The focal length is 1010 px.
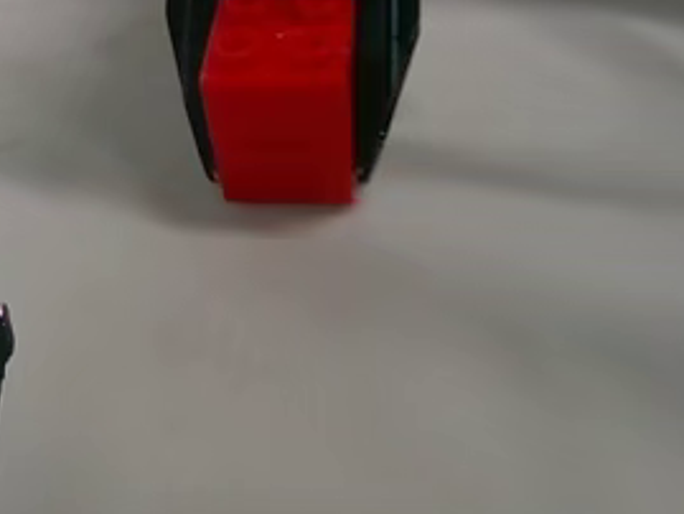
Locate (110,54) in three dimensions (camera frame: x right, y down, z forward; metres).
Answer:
(-0.065, -0.057, 0.278)

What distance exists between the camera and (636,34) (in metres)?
0.299

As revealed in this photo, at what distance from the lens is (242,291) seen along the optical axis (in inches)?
8.42

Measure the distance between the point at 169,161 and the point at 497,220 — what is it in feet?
0.263

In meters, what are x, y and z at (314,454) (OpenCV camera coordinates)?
(-0.005, 0.036, 0.182)

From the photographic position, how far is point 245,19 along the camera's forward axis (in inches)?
8.65

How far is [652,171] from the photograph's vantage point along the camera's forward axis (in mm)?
250

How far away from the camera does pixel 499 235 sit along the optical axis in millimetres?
230

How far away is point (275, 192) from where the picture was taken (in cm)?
23.1

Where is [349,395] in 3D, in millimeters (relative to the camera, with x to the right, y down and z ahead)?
(1, 27, 193)

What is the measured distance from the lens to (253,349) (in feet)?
0.661

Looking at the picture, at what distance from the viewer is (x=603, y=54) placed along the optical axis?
290 mm

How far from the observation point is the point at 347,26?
21.7 cm
